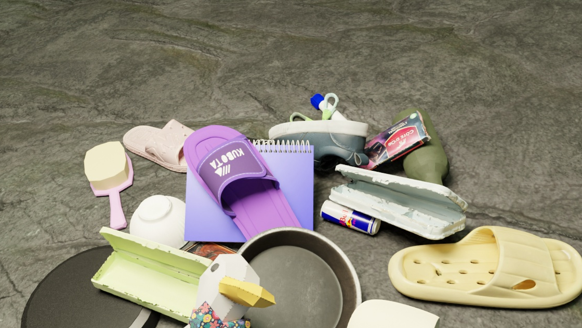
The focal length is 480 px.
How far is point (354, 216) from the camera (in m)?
0.766
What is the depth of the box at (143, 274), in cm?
69.9
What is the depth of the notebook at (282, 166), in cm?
78.9
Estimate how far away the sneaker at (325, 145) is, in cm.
87.4
